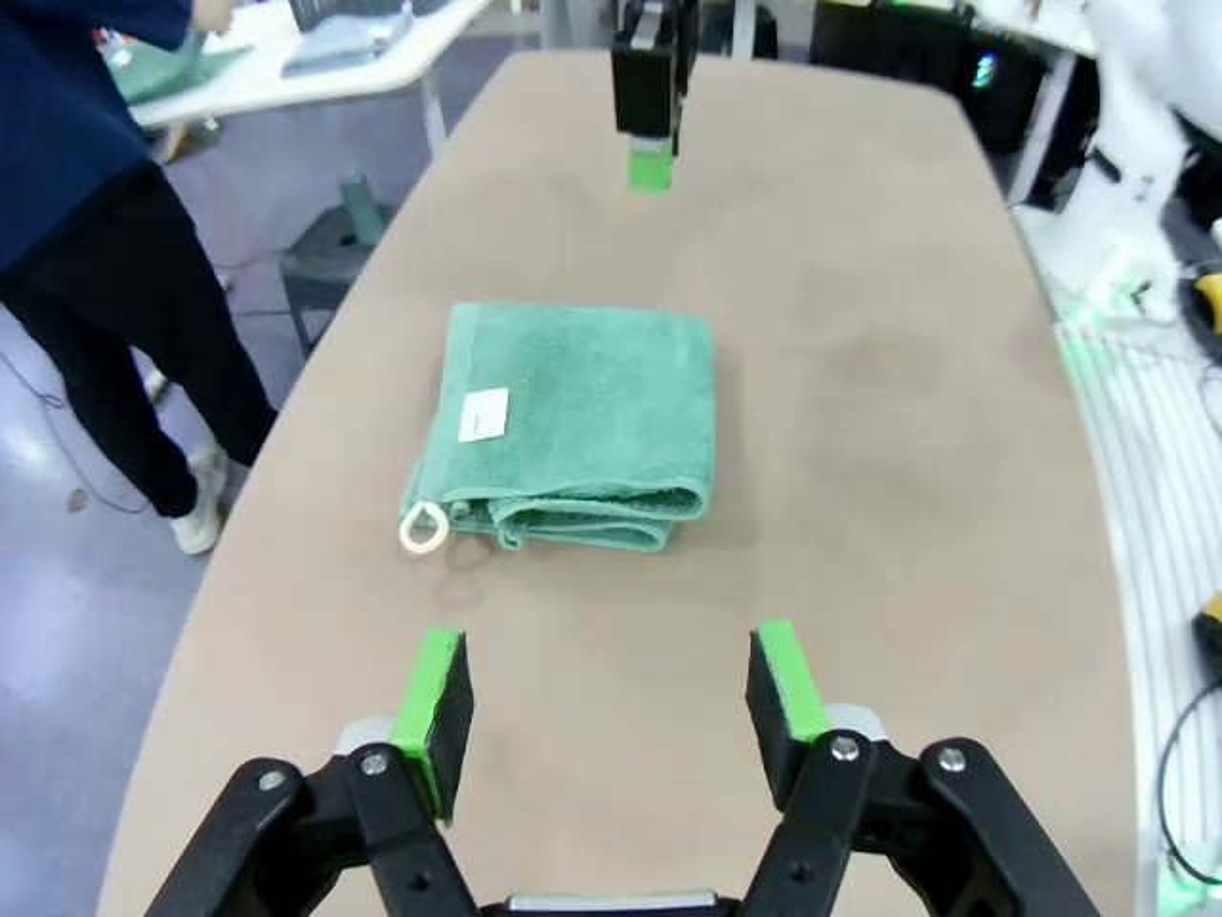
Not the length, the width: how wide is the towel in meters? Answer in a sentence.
The towel is approximately 0.176 metres in width.
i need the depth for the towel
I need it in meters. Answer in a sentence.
The towel is at a depth of 0.408 metres.
